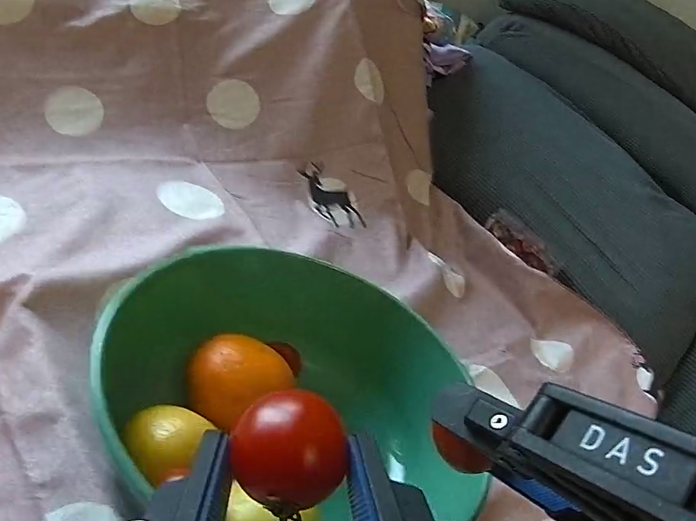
Along the camera's depth axis, the red tomato near [291, 440] relative to the green bowl near [370, 355] is closer.
Looking at the image, the red tomato near [291, 440] is positioned relative to the green bowl near [370, 355] in this vertical direction: down.
